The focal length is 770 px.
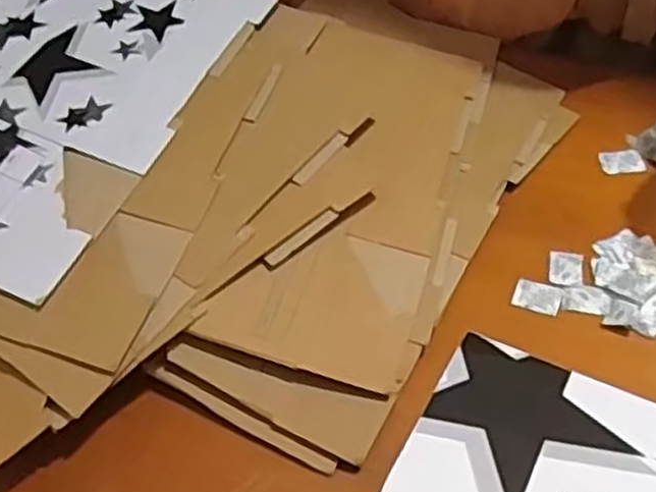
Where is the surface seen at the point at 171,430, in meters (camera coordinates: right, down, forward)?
(-0.127, 0.149, 0.639)

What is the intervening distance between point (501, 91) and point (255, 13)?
0.910 ft

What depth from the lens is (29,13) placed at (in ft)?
2.680

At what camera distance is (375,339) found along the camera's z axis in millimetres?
647

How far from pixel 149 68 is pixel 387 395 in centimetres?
40.6

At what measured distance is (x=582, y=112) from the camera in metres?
0.820

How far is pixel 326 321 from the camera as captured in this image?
2.136 ft

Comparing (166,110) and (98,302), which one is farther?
(166,110)

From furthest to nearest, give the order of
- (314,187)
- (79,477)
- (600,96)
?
1. (600,96)
2. (314,187)
3. (79,477)

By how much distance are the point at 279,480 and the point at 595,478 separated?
0.239 m

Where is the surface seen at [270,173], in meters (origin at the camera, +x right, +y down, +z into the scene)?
(-0.052, -0.066, 0.703)

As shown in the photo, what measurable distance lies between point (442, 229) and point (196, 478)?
0.301m

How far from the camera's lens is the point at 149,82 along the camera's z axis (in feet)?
2.509

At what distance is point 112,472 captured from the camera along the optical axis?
62.5 cm

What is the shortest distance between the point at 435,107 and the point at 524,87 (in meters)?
0.118

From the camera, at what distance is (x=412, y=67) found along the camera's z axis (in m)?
0.816

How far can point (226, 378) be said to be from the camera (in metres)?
0.633

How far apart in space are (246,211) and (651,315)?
1.179ft

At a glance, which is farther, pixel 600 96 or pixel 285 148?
pixel 600 96

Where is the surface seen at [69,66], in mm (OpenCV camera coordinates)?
(-262, -183, 781)

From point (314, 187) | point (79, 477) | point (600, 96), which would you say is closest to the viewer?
point (79, 477)

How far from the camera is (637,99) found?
83.5 cm

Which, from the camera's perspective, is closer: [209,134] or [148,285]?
[148,285]
